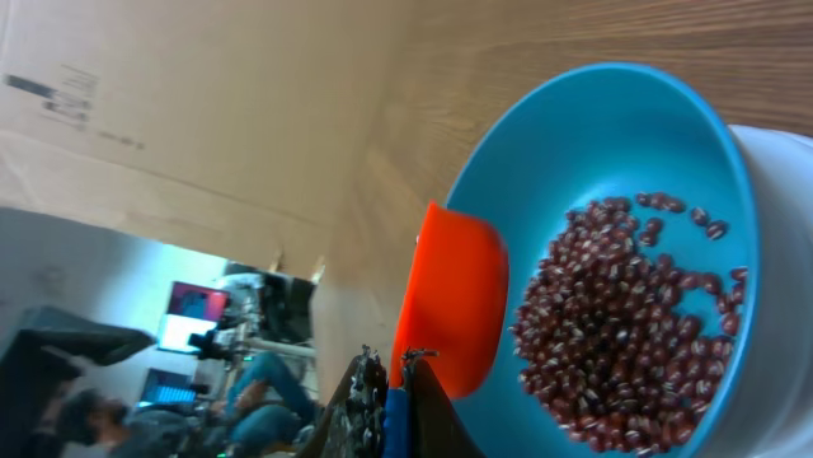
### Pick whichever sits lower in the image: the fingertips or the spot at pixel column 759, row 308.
the fingertips

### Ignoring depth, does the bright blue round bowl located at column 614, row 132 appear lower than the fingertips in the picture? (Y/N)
N

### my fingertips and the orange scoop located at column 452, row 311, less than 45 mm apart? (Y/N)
Y

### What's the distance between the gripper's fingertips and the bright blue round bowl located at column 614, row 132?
15.1 cm

